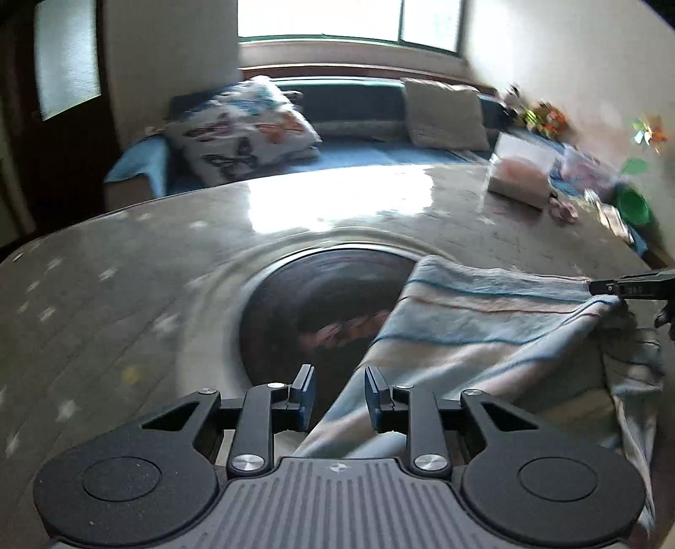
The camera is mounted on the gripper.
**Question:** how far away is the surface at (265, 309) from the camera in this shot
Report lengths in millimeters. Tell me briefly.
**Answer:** The depth of the surface at (265, 309) is 289mm.

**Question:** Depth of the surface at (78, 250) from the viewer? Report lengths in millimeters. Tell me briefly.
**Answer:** Seen from the camera, the surface at (78, 250) lies at a depth of 348mm.

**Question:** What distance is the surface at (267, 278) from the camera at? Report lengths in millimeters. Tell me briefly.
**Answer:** Along the camera's viewing axis, the surface at (267, 278) is 319mm out.

